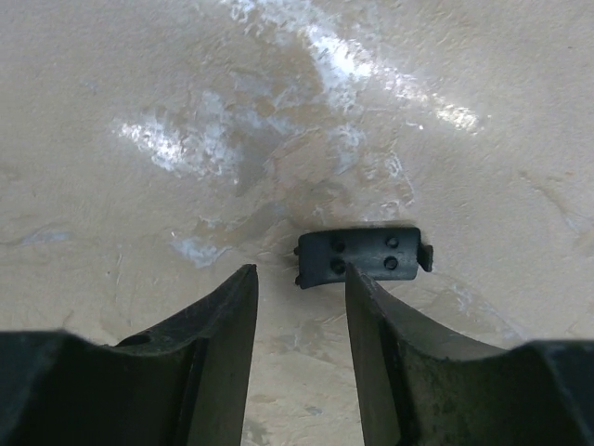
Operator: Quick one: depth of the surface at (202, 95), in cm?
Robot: 14.6
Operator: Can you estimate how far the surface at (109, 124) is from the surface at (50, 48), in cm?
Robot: 3.3
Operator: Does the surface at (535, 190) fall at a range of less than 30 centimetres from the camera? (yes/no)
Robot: yes
